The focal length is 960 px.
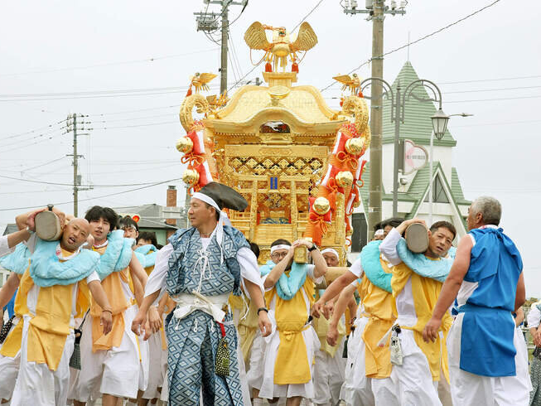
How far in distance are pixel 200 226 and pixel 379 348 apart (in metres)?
2.09

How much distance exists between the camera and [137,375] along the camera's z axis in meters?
9.12

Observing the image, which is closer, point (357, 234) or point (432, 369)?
point (432, 369)

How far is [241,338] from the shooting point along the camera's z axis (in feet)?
38.4

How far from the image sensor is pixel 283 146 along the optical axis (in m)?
15.2

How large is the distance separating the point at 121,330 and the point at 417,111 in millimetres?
33874

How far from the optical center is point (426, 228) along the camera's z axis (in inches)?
317

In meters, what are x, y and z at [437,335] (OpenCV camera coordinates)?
(1.32, 1.05, 7.59)

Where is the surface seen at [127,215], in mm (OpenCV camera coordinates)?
(-1716, 154, 11501)

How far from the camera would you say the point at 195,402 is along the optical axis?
276 inches

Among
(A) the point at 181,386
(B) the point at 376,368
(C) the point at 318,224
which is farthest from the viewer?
(C) the point at 318,224

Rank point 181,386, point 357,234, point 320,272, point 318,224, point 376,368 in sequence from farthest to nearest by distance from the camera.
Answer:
point 357,234 → point 318,224 → point 320,272 → point 376,368 → point 181,386

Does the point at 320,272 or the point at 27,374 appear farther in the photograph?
the point at 320,272

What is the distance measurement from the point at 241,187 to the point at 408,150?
5792 mm

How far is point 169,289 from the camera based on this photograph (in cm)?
742

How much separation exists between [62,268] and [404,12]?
1534cm

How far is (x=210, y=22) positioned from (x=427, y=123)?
12295mm

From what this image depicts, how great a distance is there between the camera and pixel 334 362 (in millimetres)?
11672

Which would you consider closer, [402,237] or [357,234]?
[402,237]

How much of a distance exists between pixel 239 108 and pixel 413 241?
8064mm

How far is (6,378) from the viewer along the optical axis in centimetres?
817

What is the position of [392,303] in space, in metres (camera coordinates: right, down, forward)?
(1.09, 0.90, 8.62)

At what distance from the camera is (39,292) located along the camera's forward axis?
315 inches
